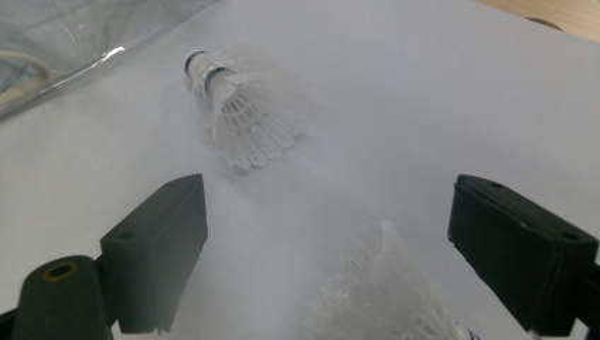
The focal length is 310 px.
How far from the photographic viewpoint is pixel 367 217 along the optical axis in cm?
18.1

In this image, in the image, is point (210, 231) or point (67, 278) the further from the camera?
point (210, 231)

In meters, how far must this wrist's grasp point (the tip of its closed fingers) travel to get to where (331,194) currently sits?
0.080

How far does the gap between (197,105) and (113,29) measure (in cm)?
14.2

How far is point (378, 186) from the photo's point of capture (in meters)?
0.191

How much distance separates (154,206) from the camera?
79 mm

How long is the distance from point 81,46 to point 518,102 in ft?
1.199

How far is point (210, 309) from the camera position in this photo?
6.34 inches

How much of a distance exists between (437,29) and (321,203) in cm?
19.3

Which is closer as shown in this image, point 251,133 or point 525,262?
point 525,262

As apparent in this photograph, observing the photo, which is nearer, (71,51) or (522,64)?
(522,64)

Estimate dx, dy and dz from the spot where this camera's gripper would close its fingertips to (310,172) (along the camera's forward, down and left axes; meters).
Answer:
(0.088, -0.005, 0.002)

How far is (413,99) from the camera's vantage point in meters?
0.225

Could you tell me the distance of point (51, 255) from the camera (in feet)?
0.599

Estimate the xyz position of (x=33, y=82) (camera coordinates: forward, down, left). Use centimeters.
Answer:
(24.6, -7.0, 21.4)

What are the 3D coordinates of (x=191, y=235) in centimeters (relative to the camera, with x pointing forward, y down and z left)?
(8.8, 1.9, 3.1)

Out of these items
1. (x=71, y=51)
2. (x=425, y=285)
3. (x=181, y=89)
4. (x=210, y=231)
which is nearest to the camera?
(x=425, y=285)

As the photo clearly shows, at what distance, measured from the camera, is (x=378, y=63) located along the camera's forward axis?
0.811 feet

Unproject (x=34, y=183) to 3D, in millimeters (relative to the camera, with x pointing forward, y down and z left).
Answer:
(210, 10, 183)

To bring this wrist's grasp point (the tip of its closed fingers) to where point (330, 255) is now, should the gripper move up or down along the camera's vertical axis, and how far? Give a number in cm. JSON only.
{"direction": "down", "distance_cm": 4.1}

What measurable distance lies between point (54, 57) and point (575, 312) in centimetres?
36.2

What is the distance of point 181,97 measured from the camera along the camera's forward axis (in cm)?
24.3

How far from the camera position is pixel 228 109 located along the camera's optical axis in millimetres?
227

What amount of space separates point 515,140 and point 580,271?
0.546 feet

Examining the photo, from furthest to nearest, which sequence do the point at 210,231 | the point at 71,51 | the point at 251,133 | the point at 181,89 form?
the point at 71,51 > the point at 181,89 > the point at 251,133 > the point at 210,231

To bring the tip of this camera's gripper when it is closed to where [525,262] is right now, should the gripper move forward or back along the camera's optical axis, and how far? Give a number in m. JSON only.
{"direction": "back", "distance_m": 0.043}

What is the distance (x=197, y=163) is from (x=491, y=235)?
0.178 meters
